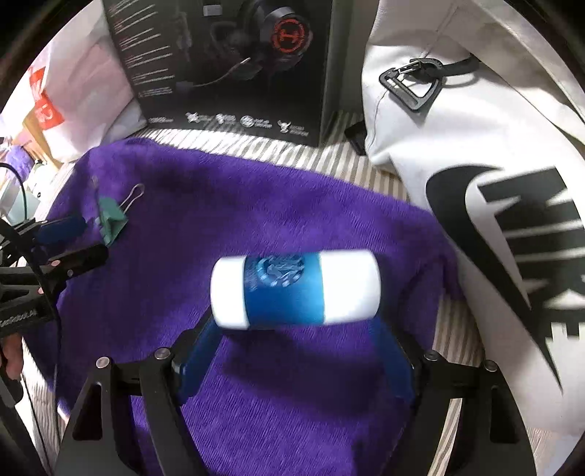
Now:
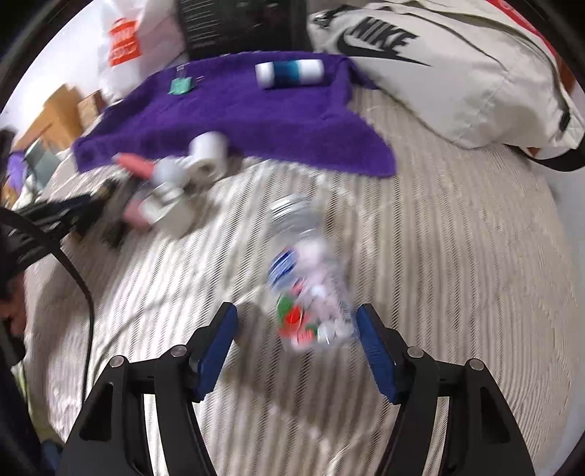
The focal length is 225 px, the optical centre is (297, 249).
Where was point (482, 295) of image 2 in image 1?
out of view
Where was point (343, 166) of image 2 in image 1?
out of view
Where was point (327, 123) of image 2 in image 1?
out of view
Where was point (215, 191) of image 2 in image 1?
out of view
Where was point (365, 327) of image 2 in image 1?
on the gripper
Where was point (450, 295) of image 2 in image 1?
out of view
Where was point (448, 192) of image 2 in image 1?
out of view
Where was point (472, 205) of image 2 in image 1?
out of view
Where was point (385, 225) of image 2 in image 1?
out of view
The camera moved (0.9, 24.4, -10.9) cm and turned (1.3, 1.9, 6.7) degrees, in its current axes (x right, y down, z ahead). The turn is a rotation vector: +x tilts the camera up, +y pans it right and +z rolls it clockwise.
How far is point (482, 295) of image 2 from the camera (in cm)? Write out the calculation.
Same point in image 1: out of view, so can't triangulate
Depth by eye ≈ 12.1 cm
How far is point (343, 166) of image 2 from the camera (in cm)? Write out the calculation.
Same point in image 1: out of view, so can't triangulate
Depth by eye ≈ 16.1 cm
